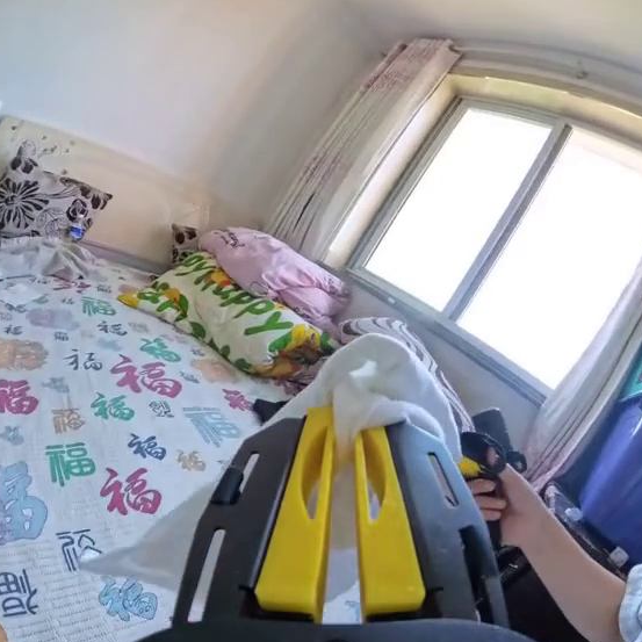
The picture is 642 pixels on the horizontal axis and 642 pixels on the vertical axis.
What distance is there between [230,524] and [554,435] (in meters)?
1.10

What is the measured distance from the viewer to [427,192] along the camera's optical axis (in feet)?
5.91

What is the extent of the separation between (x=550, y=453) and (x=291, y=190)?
6.372 ft

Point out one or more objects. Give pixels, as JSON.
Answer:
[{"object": "bed", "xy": [16, 435]}]

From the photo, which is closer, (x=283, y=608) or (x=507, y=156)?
(x=283, y=608)

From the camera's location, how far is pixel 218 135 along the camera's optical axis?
73.00 inches

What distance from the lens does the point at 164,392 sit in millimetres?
796

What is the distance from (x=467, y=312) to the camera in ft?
4.89

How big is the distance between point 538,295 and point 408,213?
2.888 ft

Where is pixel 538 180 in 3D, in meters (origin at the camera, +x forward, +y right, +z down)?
(1.373, 1.046, -0.768)

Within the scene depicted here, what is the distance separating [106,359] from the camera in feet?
2.63

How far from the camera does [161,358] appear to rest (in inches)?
38.25

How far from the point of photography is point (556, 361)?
1.18m

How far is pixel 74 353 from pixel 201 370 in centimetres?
41.1

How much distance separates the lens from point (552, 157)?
1.35 meters

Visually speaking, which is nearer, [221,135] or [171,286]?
[171,286]

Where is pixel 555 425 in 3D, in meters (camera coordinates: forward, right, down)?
(0.823, 0.740, 0.291)

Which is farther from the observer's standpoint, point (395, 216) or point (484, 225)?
point (395, 216)
